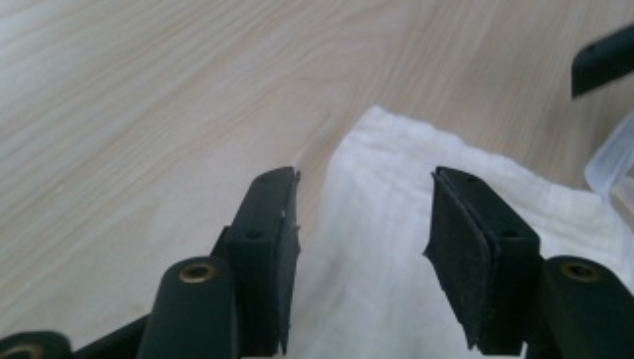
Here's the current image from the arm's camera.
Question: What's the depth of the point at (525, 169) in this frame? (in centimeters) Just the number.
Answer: 20.5

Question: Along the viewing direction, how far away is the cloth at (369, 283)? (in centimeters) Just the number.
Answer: 16.0

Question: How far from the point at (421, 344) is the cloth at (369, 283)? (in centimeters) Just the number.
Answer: 2.8

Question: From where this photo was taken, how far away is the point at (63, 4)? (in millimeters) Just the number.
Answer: 196

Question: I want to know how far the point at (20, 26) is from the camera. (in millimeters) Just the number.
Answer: 184

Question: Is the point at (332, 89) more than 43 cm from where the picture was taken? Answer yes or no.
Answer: no

